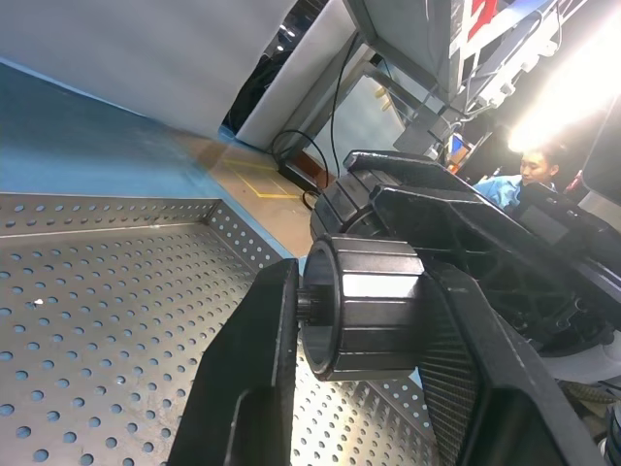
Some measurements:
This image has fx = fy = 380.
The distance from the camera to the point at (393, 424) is 39 centimeters.
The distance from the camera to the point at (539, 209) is 13 centimeters.
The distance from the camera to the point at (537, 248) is 12 centimeters.
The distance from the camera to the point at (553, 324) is 13 centimeters.
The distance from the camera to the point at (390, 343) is 8 centimeters.
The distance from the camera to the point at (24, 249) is 27 centimeters.
